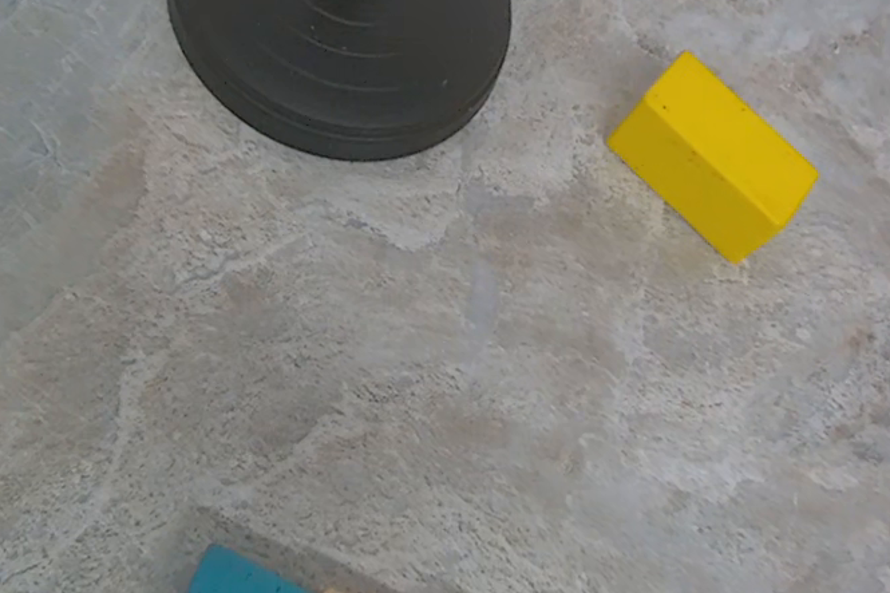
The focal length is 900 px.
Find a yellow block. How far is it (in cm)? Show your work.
Location: (691, 138)
Opposite edges: (645, 96), (783, 224)
Size in the image = sqrt((783 - 645)^2 + (224 - 96)^2) = 188 px
Physical size: about 5.5 cm
Distance from the camera = focal length * physical size / size in the image = 900 * 5.5 / 188 = 26.3 cm
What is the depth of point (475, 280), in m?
0.266
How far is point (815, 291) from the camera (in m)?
0.296
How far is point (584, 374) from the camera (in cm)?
26.3
